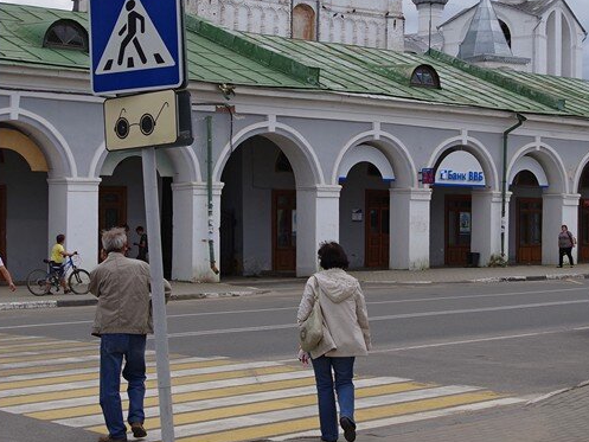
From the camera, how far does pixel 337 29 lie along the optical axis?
57.4 metres

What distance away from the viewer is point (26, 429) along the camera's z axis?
408 inches

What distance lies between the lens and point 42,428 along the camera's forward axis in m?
10.4

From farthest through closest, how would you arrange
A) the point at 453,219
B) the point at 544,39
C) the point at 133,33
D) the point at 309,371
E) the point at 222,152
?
the point at 544,39 → the point at 453,219 → the point at 222,152 → the point at 309,371 → the point at 133,33

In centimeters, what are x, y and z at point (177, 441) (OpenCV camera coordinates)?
(-96, 180, 980)

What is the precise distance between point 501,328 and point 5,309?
10544 mm

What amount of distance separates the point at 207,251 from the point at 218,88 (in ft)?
13.9

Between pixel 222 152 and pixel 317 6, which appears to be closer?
pixel 222 152

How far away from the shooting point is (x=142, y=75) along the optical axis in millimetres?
7888

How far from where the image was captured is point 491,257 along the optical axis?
1509 inches

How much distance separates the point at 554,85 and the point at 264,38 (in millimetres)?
13963

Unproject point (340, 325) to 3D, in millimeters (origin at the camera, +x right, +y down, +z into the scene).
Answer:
(370, 830, 9446)

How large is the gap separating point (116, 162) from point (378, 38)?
30428mm

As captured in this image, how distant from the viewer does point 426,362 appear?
50.0 feet

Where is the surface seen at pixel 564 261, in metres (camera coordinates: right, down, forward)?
(9.22, 1.37, 40.00)

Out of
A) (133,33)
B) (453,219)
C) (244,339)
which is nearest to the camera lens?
(133,33)

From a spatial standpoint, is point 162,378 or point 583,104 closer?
point 162,378

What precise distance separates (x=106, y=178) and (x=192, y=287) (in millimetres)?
5030

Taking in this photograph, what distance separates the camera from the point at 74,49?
101 ft

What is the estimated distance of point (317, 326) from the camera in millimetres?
9428

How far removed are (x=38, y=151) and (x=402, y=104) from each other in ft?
36.5

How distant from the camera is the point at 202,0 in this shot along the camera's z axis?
2062 inches
